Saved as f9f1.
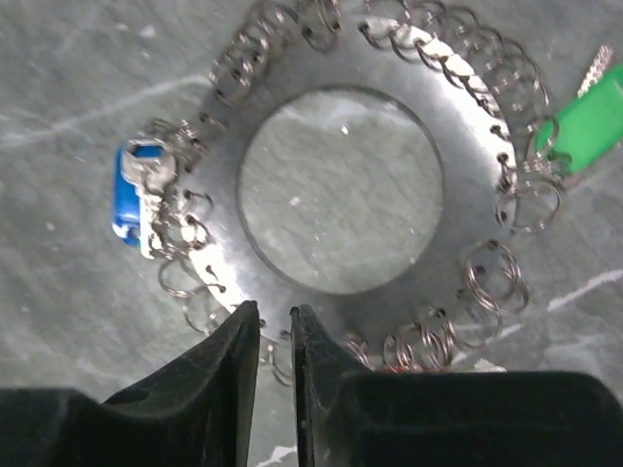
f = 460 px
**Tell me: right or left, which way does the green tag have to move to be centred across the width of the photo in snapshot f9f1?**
left

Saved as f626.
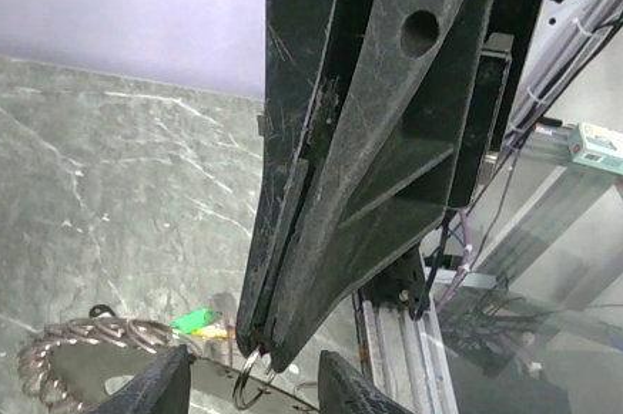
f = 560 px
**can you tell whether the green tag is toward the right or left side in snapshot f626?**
left

